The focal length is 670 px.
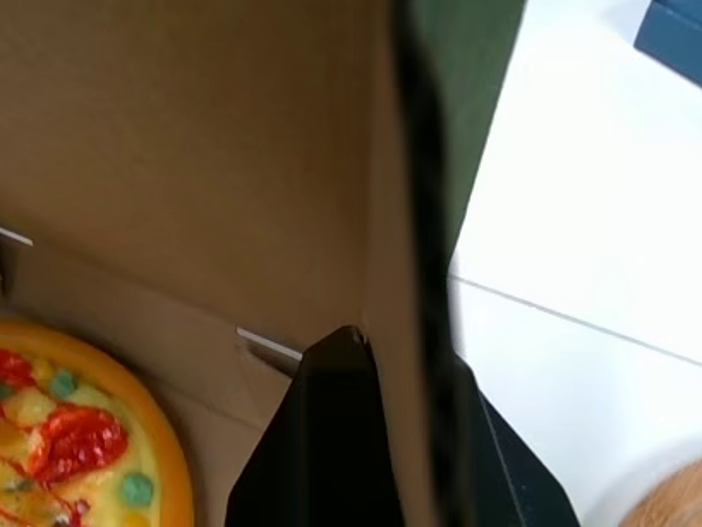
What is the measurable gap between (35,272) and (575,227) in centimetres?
24.0

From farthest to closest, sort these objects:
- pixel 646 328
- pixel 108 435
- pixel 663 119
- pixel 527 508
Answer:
pixel 663 119, pixel 646 328, pixel 108 435, pixel 527 508

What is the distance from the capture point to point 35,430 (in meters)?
0.210

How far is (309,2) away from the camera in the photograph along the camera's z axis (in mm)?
75

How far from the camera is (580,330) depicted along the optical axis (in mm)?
291

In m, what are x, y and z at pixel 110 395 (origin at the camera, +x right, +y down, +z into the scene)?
(-0.081, 0.045, 0.222)

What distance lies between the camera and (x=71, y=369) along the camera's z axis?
227 mm

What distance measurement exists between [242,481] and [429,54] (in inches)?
1.96

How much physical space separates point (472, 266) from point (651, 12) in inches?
8.87

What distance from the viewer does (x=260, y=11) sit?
81 millimetres

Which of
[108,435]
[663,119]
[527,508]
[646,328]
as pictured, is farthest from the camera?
[663,119]

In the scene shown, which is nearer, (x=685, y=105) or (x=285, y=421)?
(x=285, y=421)

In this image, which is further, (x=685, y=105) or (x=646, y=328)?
(x=685, y=105)

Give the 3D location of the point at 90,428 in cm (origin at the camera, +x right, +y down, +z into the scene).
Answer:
(-8.3, 5.3, 21.0)

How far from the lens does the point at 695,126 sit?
0.389 meters

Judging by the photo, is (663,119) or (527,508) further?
(663,119)

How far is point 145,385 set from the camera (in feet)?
0.815

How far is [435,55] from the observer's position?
0.247ft

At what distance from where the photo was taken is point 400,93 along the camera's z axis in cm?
7.3

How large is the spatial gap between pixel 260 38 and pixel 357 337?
40mm

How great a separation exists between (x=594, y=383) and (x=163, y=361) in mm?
169

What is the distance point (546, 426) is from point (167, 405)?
0.143 m

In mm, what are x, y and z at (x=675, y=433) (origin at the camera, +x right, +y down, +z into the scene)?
(124, 65, 262)
